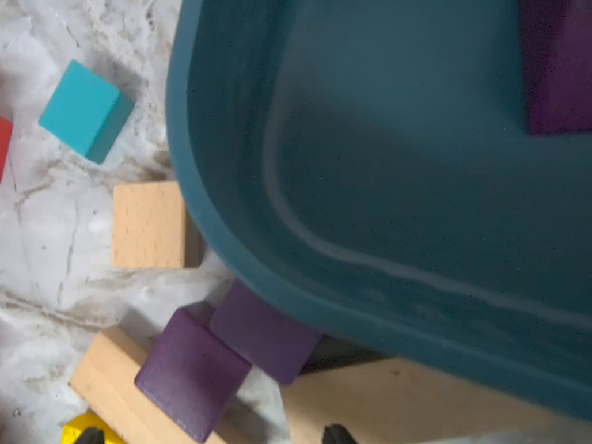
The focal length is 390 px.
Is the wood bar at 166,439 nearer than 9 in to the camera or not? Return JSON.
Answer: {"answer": true}
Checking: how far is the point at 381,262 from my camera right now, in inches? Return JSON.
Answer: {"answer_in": 5.7}
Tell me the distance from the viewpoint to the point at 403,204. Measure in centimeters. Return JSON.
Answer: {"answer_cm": 14.7}
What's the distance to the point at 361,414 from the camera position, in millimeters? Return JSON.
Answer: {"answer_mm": 128}
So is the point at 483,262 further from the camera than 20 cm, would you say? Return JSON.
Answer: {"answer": false}
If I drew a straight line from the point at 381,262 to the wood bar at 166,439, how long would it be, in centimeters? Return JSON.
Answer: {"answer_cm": 9.5}
